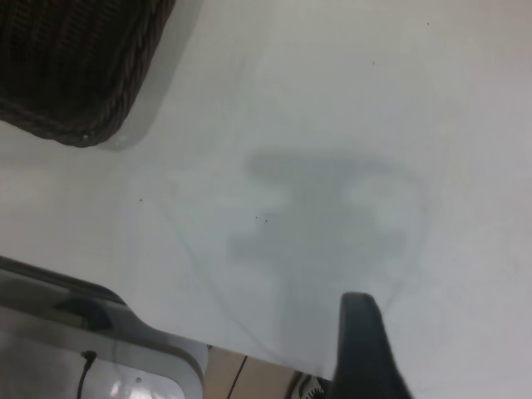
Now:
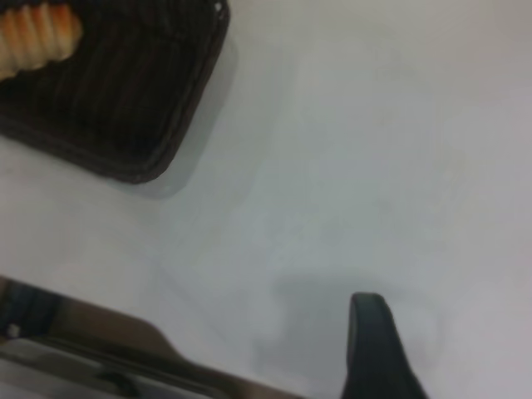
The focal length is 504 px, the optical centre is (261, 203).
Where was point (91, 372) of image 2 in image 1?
[60, 301]
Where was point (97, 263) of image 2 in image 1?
[48, 223]
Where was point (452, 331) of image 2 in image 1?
[436, 295]
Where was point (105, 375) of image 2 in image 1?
[76, 303]
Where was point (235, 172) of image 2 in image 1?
[204, 120]
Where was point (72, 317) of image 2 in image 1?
hidden
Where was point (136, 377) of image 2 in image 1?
[108, 304]
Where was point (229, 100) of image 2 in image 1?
[197, 31]
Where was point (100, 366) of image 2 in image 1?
[70, 292]
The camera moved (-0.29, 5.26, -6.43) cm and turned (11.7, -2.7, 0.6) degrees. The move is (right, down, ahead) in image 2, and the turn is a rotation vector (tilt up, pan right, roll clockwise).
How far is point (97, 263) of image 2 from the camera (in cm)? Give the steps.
In image 1: (48, 223)
Lens distortion: small
Corrected for the turn = (48, 223) rotated by (-11.7, 2.7, -0.6) degrees = (70, 329)
Parallax in y = 329 − 263 = 66 px
Pixels from centre = 329 − 203 = 126 px
Depth = (focal length × move down − pixels from centre × move ahead) / parallax = (504 × 5.26 − 126 × (-6.43)) / 66 = (2651.04 − (-810.18)) / 66 = 3461.22 / 66 = 52.4 cm
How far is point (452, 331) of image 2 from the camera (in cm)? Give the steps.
In image 1: (436, 295)
Lens distortion: small
Corrected for the turn = (436, 295) rotated by (-11.7, 2.7, -0.6) degrees = (477, 408)
Parallax in y = 408 − 331 = 77 px
Pixels from centre = 408 − 203 = 205 px
Depth = (focal length × move down − pixels from centre × move ahead) / parallax = (504 × 5.26 − 205 × (-6.43)) / 77 = (2651.04 − (-1318.15)) / 77 = 3969.19 / 77 = 51.5 cm
